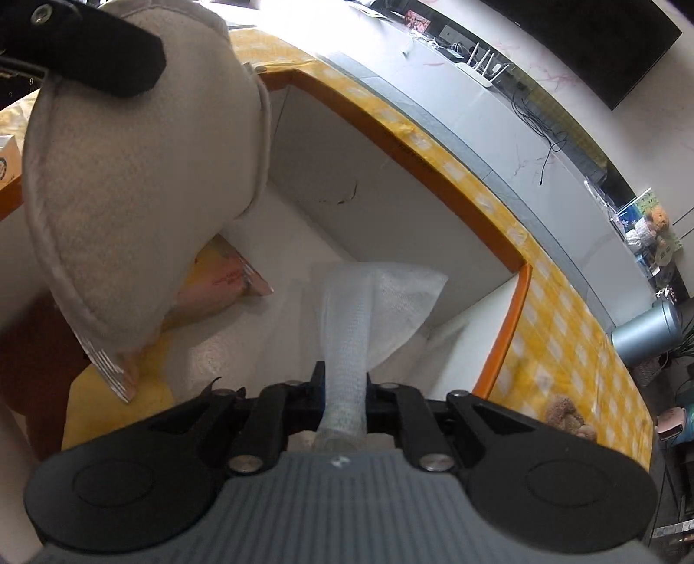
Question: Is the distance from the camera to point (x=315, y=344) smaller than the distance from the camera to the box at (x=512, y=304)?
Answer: no

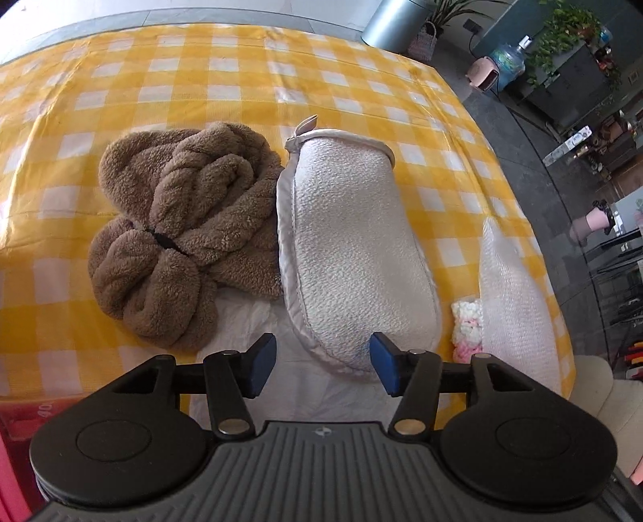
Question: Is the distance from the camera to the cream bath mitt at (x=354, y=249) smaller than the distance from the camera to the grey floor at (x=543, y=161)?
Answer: yes

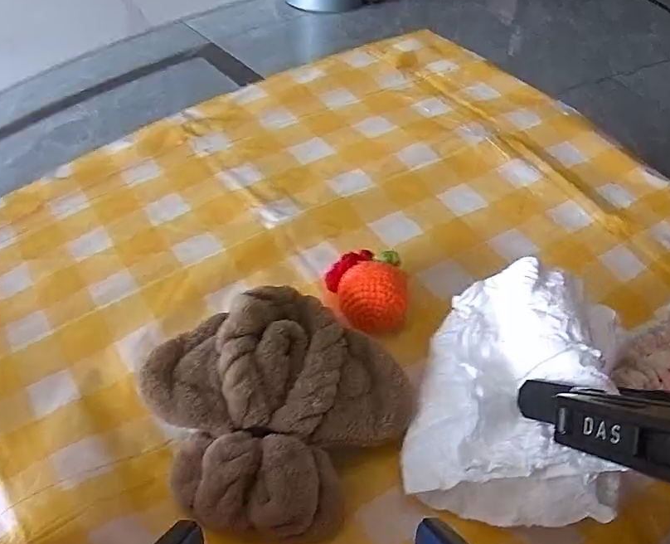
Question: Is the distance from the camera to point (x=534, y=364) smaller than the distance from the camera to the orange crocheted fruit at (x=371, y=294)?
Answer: yes

